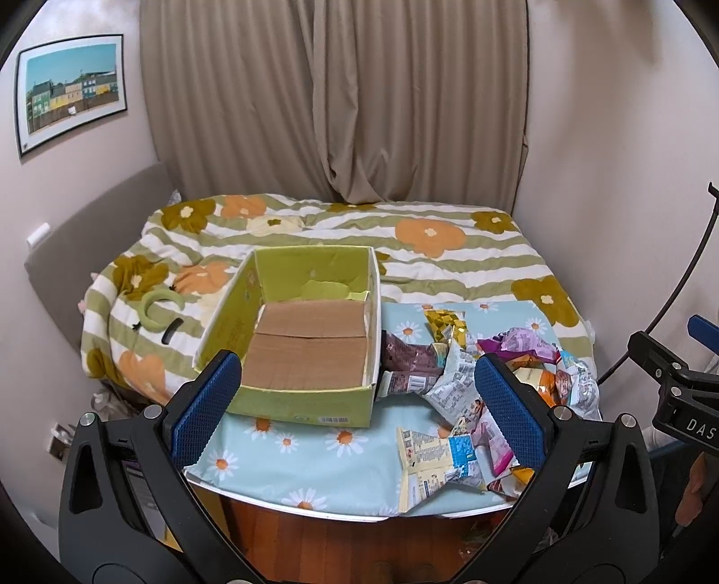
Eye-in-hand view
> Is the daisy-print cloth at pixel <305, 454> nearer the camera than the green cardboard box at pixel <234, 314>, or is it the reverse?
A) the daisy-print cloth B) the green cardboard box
A)
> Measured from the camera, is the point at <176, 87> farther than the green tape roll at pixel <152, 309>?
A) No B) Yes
B)
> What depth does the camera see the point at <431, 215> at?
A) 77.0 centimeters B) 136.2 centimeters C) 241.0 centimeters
B)
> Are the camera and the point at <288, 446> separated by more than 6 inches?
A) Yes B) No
A)
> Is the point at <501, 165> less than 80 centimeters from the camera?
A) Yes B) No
B)
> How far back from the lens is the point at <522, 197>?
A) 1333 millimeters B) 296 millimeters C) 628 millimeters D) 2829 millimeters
A)
